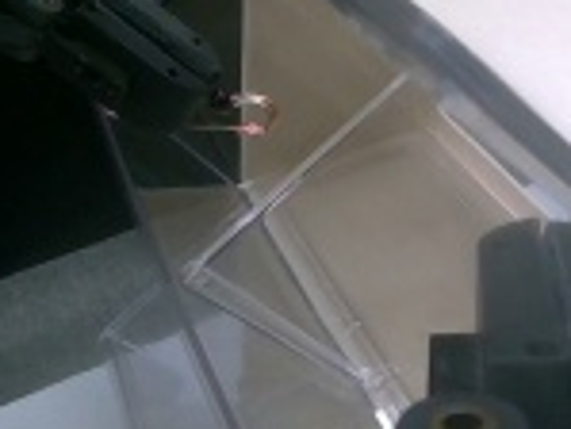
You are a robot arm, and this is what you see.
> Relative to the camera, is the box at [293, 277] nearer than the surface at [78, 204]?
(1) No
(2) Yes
2
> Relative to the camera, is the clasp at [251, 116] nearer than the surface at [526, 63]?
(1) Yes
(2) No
2
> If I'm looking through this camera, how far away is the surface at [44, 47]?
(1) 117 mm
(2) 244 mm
2
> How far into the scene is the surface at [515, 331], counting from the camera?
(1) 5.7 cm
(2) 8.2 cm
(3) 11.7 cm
2
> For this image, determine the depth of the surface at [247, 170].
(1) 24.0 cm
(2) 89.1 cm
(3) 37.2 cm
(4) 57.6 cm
3
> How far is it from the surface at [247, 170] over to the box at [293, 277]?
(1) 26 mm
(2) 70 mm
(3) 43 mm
2
